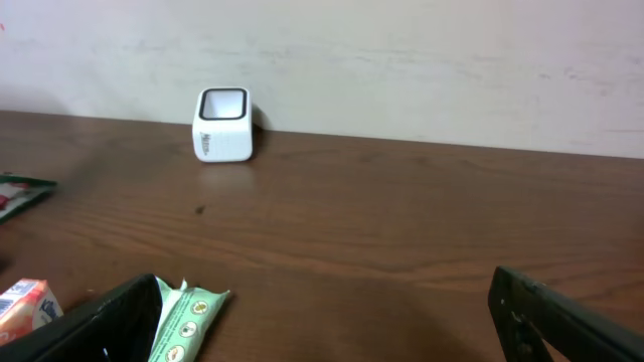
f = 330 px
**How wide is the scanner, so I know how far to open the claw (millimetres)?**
88 millimetres

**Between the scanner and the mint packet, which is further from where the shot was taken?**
the scanner

